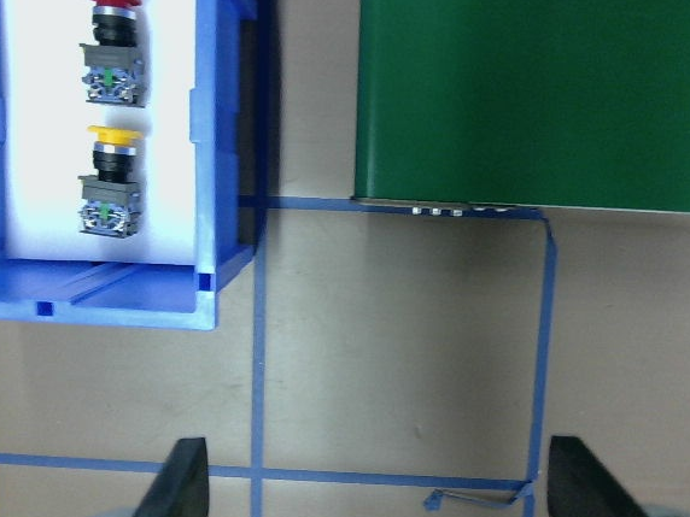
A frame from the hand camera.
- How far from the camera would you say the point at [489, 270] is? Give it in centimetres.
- ~47.8 centimetres
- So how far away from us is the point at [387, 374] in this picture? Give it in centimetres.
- ~49.4 centimetres
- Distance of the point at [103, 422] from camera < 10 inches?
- No
